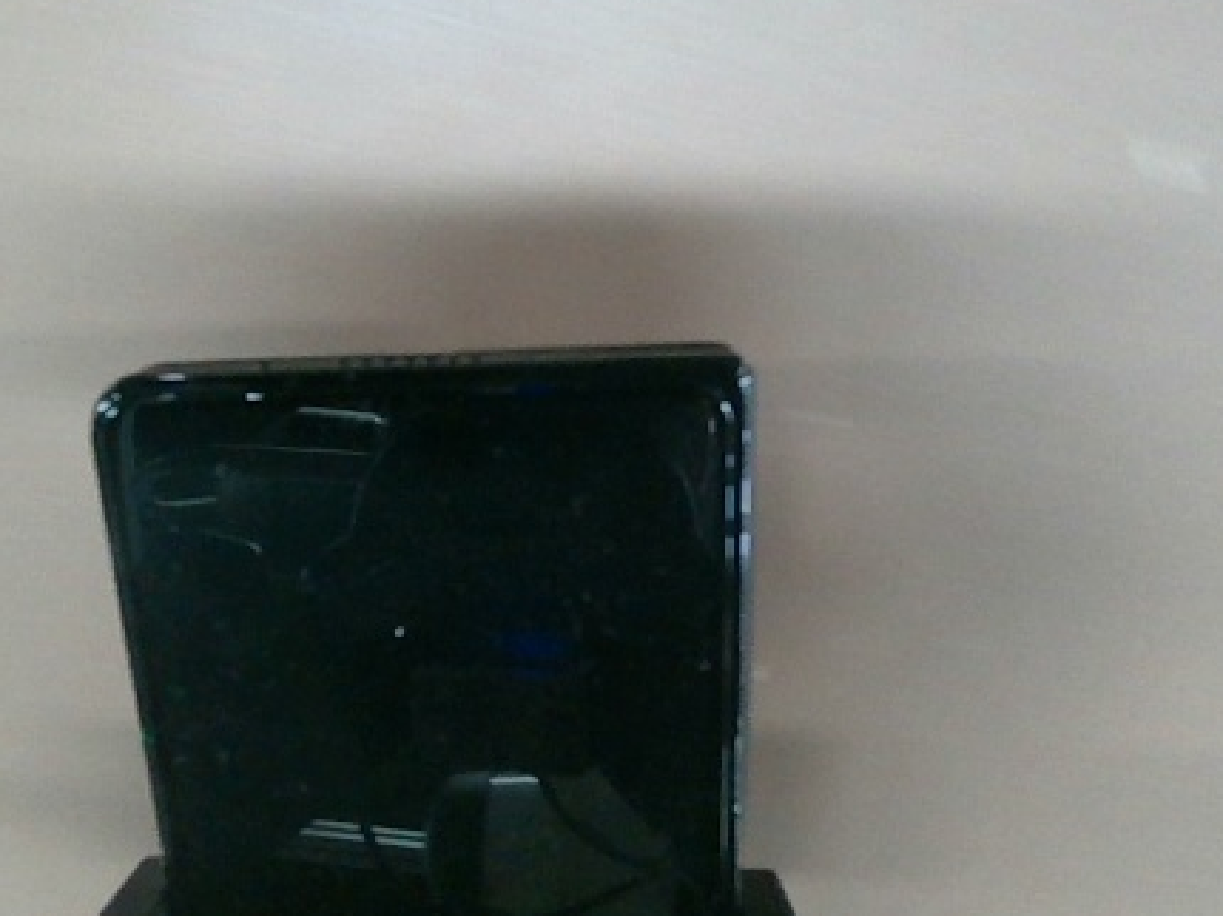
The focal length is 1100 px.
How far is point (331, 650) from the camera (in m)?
0.124
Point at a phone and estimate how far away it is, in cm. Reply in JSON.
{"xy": [430, 590], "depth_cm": 12.1}
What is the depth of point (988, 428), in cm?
16.7
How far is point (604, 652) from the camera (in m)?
0.123
